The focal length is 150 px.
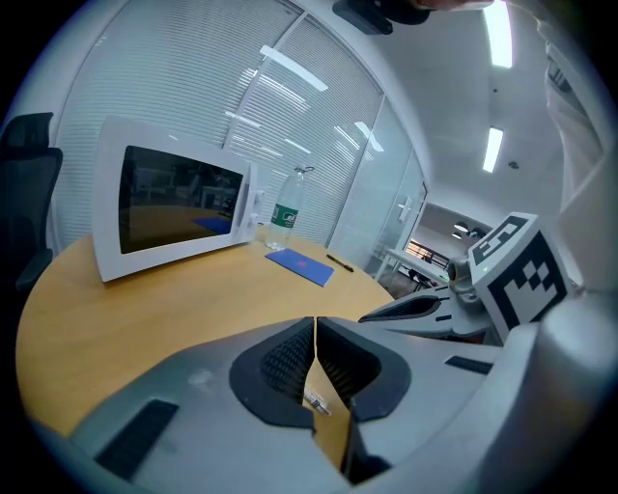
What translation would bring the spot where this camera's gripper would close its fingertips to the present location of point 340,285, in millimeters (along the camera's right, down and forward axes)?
(81, 67, 331)

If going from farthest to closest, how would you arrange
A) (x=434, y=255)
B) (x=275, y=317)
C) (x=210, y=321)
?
(x=434, y=255)
(x=275, y=317)
(x=210, y=321)

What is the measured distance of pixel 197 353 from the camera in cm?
4.9

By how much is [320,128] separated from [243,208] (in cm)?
95.2

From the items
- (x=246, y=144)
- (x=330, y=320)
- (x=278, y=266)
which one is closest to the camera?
(x=330, y=320)

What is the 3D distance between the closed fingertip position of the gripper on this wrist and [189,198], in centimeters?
30.6

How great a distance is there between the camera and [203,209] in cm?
26.7

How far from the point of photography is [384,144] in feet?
4.44

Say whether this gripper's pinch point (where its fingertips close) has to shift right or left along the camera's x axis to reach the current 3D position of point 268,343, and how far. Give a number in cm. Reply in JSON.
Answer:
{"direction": "left", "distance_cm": 3.0}

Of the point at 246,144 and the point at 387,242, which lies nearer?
the point at 246,144

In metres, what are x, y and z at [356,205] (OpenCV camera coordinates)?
(0.484, -0.449, 1.497)

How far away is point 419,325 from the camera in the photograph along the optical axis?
0.328ft

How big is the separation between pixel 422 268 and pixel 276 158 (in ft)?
5.56

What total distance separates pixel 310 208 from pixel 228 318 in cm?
106.8

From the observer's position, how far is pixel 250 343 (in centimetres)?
6.5

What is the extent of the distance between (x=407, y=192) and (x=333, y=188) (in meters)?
1.82

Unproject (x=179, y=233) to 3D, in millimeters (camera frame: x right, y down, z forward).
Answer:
(-263, -25, 230)

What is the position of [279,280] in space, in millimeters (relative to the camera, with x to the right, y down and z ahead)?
(-81, 85, 356)

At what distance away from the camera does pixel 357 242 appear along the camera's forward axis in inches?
72.76

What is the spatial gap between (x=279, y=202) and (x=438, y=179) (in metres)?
4.13

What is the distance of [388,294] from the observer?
1.584 ft

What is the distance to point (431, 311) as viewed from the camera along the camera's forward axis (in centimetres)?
10.9

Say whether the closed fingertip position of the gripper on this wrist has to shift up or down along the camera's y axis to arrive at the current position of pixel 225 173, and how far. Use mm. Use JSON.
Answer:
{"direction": "up", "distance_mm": 219}

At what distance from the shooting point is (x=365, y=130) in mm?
1121

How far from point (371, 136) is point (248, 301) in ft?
5.54

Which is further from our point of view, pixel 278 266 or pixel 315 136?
pixel 315 136

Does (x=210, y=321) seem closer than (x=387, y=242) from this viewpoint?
Yes
